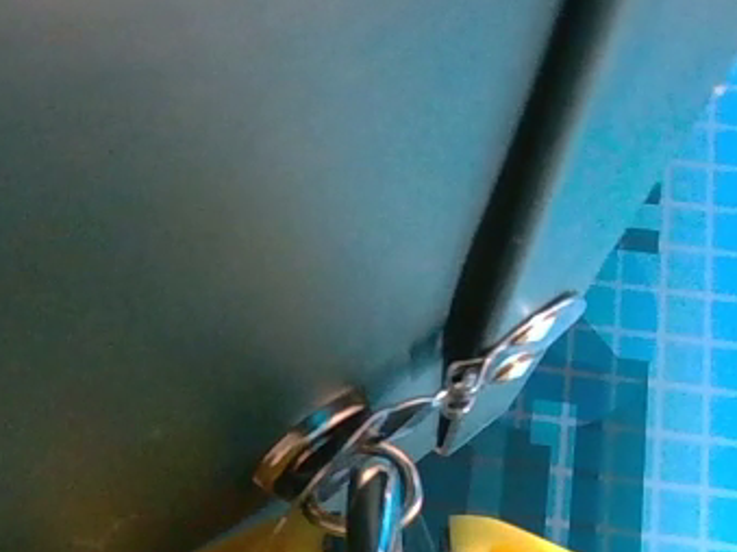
the point at (290, 453) distance to camera = 80 mm
camera depth of the point at (266, 372) = 68 mm
viewer distance to the point at (255, 320) = 62 mm
